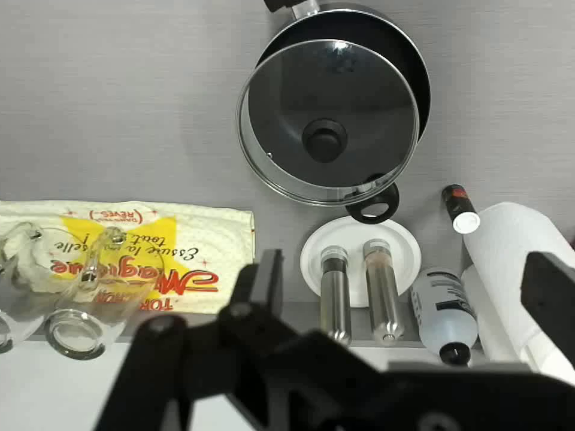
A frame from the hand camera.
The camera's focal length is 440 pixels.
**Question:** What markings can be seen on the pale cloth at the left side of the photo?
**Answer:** The cloth has red lettering printed over a bright yellow shape.

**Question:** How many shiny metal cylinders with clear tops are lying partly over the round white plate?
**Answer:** There are two of them.

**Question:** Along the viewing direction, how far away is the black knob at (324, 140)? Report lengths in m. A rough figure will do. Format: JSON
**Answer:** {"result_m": 0.55}

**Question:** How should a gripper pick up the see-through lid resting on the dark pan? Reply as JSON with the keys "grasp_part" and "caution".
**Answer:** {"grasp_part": "the black knob in the middle", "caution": "lift it gently and keep it level so the glass does not knock against anything"}

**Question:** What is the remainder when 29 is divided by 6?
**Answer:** The remainder is 5.

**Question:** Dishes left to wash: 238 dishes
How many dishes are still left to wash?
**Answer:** 238 dishes

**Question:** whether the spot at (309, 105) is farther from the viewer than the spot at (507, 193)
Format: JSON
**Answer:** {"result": false}

